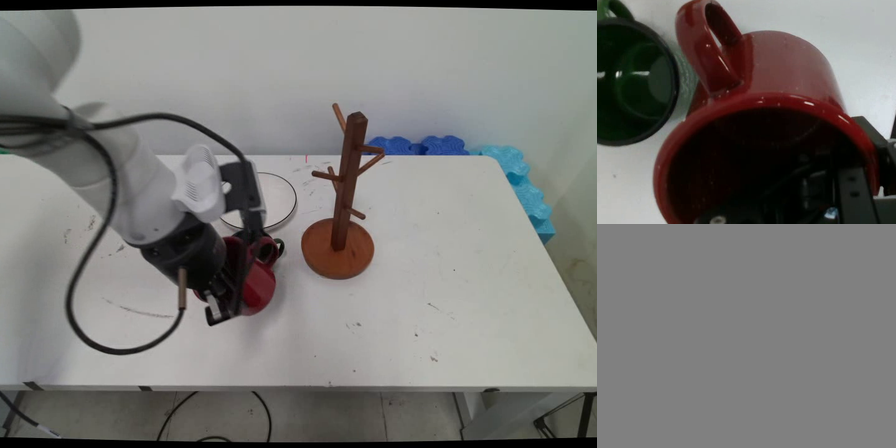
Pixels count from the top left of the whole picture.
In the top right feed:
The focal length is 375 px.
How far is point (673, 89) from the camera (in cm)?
27.1
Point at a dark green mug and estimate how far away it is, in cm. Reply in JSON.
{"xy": [632, 89], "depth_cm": 33.5}
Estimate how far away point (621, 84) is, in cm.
33.1
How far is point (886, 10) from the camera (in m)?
0.340
